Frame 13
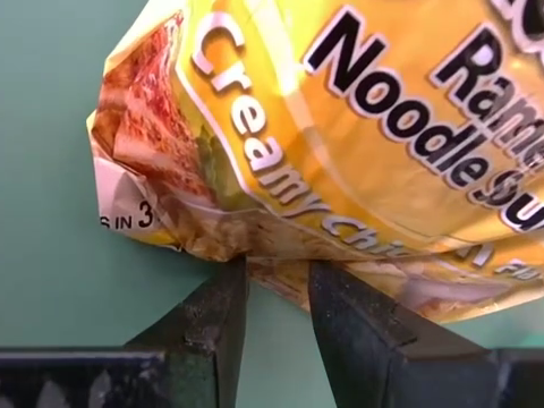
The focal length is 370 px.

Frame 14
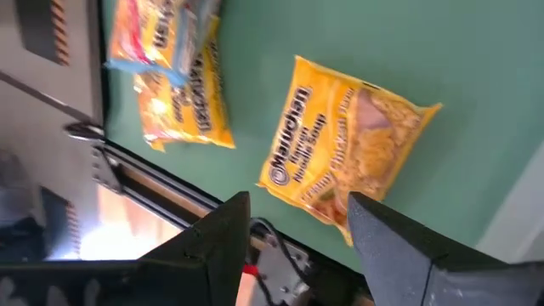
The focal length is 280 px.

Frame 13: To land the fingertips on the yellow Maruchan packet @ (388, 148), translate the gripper 13 millimetres to the right, 45 millimetres up and 40 millimetres back.
